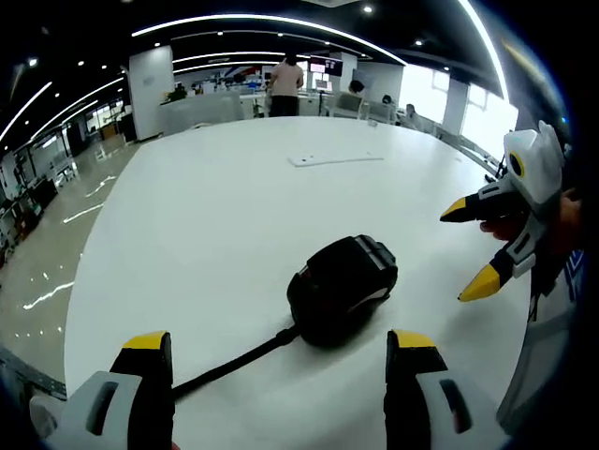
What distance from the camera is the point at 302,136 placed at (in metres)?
0.597

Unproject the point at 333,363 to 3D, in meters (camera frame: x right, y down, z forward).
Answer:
(0.040, 0.108, 0.143)

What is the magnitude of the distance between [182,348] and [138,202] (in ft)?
1.005

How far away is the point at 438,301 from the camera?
0.183 metres

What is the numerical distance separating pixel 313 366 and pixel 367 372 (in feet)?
0.164

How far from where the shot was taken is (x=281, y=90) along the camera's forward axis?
2.330m

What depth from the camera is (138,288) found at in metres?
0.181

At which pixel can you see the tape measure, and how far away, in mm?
(342, 286), 115 mm

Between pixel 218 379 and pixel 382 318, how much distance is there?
0.165 metres

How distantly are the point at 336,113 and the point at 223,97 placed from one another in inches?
97.10

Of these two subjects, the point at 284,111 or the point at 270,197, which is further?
the point at 284,111

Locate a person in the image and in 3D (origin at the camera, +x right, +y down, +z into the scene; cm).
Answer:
(283,83), at (-6.6, -224.3, 225.1)

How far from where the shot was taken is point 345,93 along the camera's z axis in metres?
2.374

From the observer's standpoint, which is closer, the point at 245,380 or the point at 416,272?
the point at 245,380

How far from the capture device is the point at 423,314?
0.172 meters

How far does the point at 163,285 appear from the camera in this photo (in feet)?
0.619

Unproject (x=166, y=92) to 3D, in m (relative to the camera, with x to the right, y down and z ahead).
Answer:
(-3.099, -3.717, 3.308)

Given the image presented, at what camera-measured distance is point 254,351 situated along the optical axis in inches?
5.86

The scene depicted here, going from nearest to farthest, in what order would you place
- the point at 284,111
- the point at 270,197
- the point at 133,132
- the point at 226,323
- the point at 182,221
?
the point at 226,323 < the point at 182,221 < the point at 270,197 < the point at 284,111 < the point at 133,132
